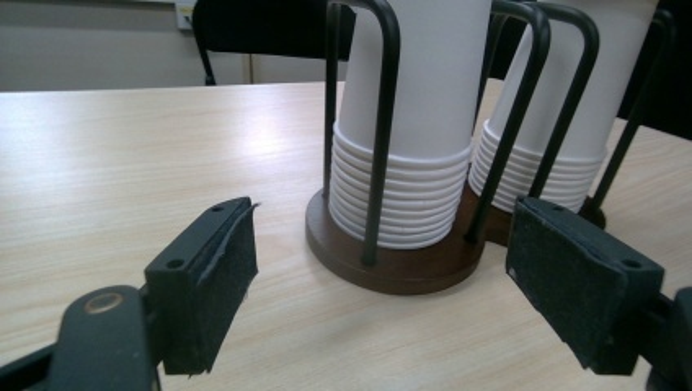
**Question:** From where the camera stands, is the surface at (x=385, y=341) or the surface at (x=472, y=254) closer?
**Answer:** surface at (x=385, y=341)

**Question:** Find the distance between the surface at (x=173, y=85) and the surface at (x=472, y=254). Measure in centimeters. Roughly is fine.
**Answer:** 149

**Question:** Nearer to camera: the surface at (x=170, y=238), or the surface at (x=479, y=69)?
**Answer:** surface at (x=479, y=69)

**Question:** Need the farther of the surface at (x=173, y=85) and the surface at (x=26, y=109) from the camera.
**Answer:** surface at (x=173, y=85)

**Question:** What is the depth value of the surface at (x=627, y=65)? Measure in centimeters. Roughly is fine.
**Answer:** 19

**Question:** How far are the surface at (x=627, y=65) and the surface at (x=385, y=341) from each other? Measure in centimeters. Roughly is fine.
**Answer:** 19

